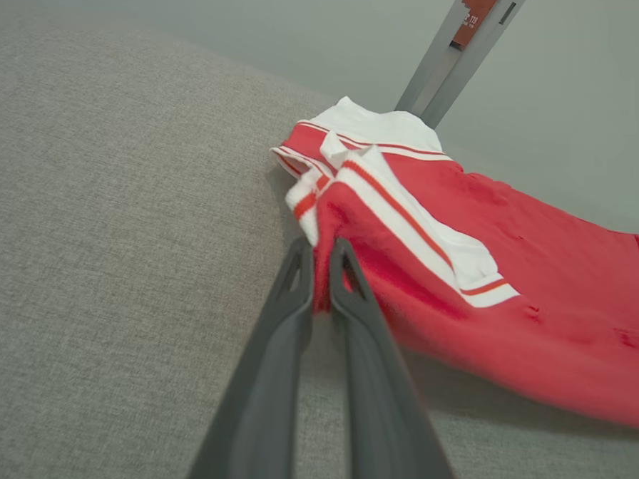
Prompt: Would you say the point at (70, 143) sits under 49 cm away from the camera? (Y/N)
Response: Y.

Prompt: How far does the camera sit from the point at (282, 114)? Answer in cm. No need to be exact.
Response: Approx. 30 cm.

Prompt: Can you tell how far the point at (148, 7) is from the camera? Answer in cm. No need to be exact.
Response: Approx. 57 cm.

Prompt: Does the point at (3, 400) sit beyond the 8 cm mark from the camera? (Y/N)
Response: Y.

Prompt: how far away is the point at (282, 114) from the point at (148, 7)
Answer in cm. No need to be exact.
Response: Approx. 47 cm.

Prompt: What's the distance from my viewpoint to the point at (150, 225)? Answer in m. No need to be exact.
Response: Approx. 0.19 m.

